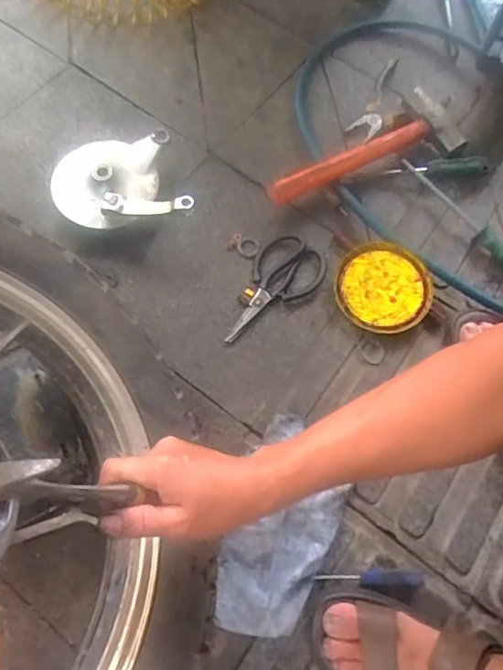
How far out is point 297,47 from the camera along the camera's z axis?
845 millimetres

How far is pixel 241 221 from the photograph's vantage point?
73.3 cm

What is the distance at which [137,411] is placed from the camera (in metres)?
0.55

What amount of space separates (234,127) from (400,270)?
0.35 m

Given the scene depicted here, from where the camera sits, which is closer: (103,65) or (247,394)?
(247,394)

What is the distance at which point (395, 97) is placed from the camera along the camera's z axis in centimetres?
81.0

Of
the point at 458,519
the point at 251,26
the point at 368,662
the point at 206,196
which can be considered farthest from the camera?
the point at 251,26

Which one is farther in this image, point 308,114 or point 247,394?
point 308,114

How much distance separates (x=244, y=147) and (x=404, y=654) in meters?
0.67

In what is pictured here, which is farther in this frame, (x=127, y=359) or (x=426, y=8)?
(x=426, y=8)

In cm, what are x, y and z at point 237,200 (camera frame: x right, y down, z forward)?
(-2.1, -20.0, 74.5)

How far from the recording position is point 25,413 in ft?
2.12

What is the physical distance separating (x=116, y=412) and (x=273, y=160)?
17.73 inches

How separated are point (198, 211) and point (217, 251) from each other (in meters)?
0.07

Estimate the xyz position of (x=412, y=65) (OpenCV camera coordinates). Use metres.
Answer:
(0.267, -0.449, 0.825)

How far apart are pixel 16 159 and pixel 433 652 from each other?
0.80 metres

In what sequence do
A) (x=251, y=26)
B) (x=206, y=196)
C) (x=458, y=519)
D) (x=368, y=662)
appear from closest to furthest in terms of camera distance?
(x=368, y=662) < (x=458, y=519) < (x=206, y=196) < (x=251, y=26)

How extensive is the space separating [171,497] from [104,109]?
0.64 m

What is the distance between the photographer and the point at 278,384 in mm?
661

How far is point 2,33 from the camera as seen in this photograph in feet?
2.69

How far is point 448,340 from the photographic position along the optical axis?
0.70 m

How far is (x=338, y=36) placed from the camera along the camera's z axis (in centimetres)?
84.9

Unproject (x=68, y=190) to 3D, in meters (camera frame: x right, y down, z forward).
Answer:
(-0.248, -0.196, 0.674)
